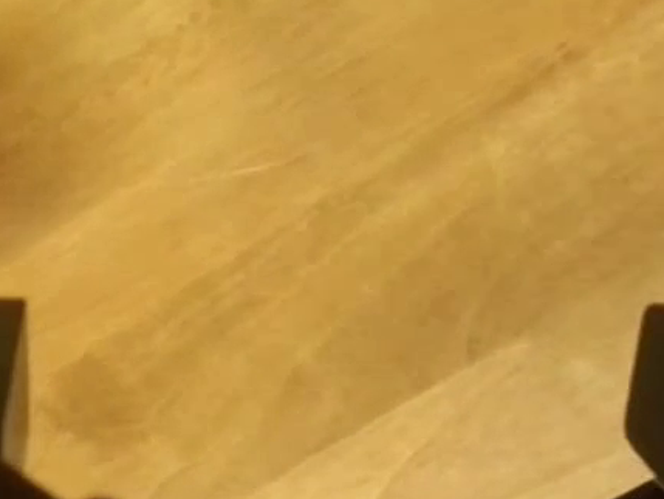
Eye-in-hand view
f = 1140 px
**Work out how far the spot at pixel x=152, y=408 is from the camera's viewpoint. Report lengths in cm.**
39.9 centimetres.

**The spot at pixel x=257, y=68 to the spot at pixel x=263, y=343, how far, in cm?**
9.5 centimetres.

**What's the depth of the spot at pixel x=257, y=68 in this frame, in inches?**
14.2 inches.

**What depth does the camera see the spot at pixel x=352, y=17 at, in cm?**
35.6 centimetres.

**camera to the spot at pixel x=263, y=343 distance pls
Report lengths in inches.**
15.5 inches.

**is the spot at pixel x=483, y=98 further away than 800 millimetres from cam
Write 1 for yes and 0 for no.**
0

